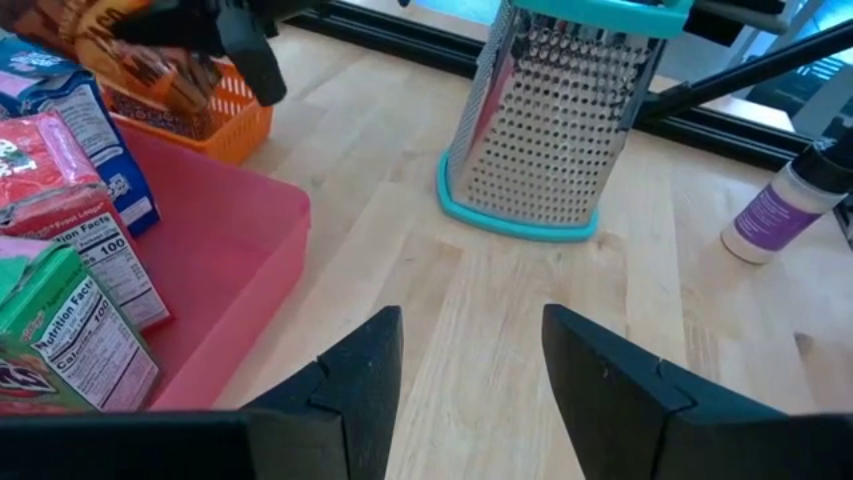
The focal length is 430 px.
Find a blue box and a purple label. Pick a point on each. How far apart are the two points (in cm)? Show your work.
Blue box: pixel (45, 84), depth ≈ 23.1 cm
Purple label: pixel (771, 222), depth ≈ 37.4 cm
Gap across the image ≈ 51.1 cm
Depth gap = 37.4 − 23.1 = 14.3 cm
Distance = √(gap across the image² + depth gap²) = √(51.1² + 14.3²) = 53.1 cm
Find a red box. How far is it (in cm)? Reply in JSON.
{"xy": [223, 248], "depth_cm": 32.7}
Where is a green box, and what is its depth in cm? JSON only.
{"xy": [77, 367], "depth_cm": 18.4}
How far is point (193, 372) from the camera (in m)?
0.21
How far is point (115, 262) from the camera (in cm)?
21.9
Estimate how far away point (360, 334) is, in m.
0.09
